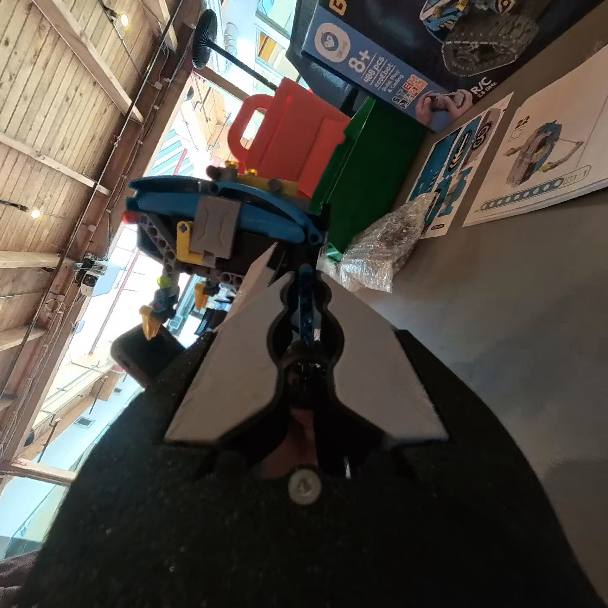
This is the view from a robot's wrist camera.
- distant one of the point at (306, 141), the point at (147, 371): point at (306, 141)
- the point at (447, 27) observed depth (mm): 294
- camera-to-point at (59, 383) distance (mm): 5041
- the point at (447, 27)–the point at (567, 57) distance (mm): 117
- the point at (174, 189)-to-point at (567, 57) depth gap (mm): 84
- viewer distance to the point at (349, 180) (mm): 436
- estimated 3D distance, the point at (59, 383) to the point at (147, 371) (mm): 6469
- the point at (306, 141) distance from the point at (174, 189) (mm): 559
